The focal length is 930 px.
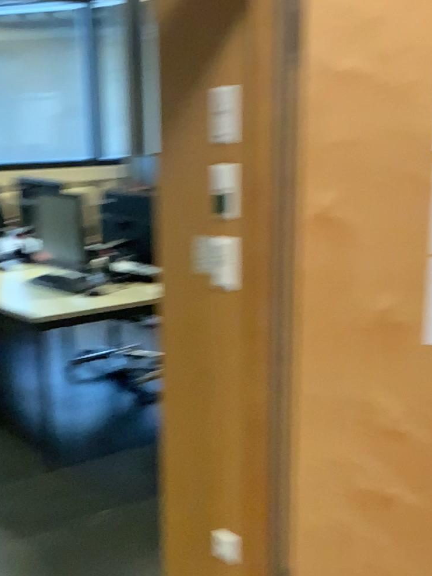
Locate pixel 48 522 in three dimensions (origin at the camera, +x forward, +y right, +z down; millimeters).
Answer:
(3638, -668, 934)

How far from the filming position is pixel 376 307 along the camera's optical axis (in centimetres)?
225

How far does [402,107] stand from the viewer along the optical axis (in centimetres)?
215

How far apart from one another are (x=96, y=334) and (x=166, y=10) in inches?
87.0

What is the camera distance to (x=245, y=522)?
8.60 ft

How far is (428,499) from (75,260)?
269 centimetres

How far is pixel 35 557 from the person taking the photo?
131 inches

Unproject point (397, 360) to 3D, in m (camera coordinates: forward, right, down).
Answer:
(2.25, 0.44, 0.18)

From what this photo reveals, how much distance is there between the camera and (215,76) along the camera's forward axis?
2521 mm

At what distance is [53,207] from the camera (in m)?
4.55

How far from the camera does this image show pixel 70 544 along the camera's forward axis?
136 inches

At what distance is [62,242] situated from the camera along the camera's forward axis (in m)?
4.54

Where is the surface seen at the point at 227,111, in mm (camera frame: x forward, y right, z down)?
(2488, 30, -460)

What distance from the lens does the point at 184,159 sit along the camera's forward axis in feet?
8.68

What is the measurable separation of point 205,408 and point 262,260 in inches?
22.0
